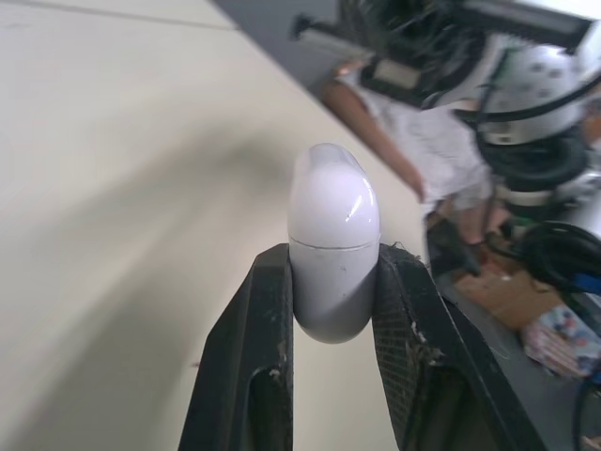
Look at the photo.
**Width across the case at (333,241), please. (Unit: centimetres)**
2.0 cm

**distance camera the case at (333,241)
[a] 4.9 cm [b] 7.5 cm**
b

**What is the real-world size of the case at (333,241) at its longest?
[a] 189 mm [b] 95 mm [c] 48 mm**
c

